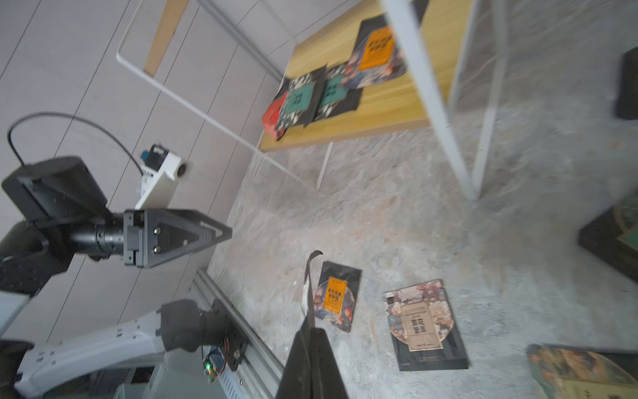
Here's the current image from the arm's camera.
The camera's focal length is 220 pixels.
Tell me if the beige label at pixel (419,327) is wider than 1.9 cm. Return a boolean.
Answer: True
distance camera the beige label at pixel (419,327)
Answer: About 27.9 cm.
